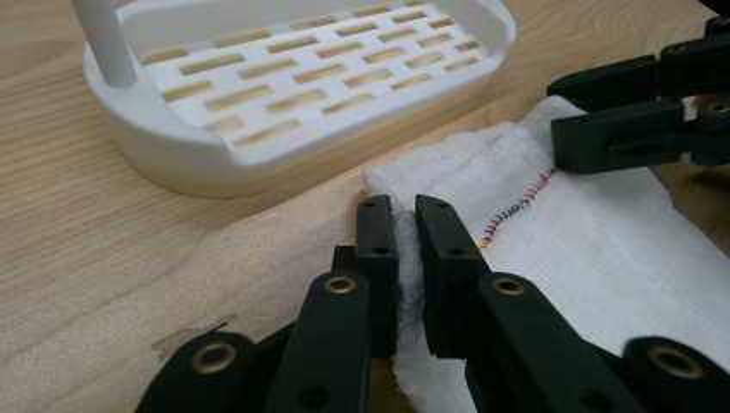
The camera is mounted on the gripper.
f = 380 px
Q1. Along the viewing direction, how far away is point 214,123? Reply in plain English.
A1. Relative to the camera, point 214,123 sits at a depth of 11.2 cm.

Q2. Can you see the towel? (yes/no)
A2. Yes

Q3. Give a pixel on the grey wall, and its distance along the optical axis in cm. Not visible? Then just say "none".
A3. none

